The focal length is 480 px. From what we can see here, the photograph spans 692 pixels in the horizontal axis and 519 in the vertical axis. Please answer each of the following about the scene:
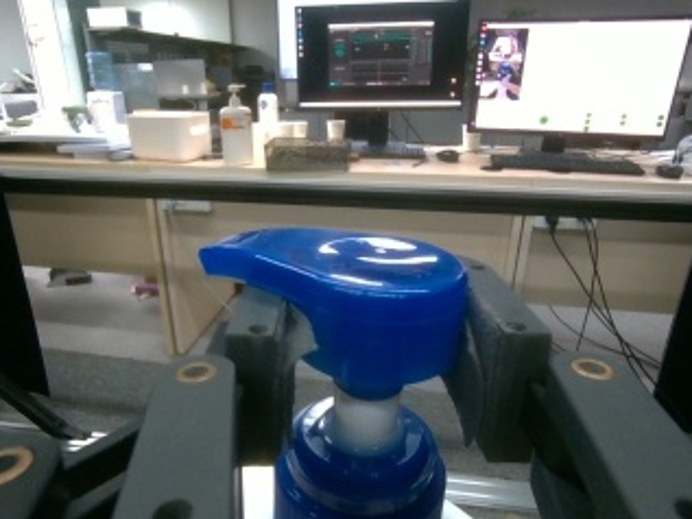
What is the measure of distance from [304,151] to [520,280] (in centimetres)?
78.4

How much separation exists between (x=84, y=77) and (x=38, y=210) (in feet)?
11.853

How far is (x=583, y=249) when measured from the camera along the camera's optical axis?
141.1cm

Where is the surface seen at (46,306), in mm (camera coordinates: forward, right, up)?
(2131, -1390, -219)

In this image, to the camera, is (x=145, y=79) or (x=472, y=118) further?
(x=145, y=79)

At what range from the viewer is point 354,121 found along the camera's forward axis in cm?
183.0

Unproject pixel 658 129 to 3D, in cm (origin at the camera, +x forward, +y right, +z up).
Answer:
(152.7, 98.0, 40.9)

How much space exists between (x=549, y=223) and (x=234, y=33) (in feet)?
11.675

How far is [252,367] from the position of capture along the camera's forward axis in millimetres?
76

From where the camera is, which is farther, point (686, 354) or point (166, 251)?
point (166, 251)

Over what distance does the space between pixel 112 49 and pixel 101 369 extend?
3.967 m

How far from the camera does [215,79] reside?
4530mm

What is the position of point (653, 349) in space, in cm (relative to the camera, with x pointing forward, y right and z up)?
(171.1, 108.2, -32.0)

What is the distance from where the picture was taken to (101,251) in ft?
5.481

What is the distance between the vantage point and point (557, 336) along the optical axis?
1.896 m

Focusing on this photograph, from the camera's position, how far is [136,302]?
2.184 meters

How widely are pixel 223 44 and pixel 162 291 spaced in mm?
3376

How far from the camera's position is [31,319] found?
123.6cm

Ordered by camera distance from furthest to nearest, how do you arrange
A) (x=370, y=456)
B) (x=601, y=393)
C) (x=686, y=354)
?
(x=686, y=354)
(x=370, y=456)
(x=601, y=393)

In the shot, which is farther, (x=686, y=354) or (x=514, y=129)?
(x=514, y=129)

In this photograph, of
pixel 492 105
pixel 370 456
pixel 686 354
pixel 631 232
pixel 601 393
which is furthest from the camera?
pixel 492 105

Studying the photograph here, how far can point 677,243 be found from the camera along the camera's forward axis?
54.64 inches

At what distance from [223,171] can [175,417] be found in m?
1.429
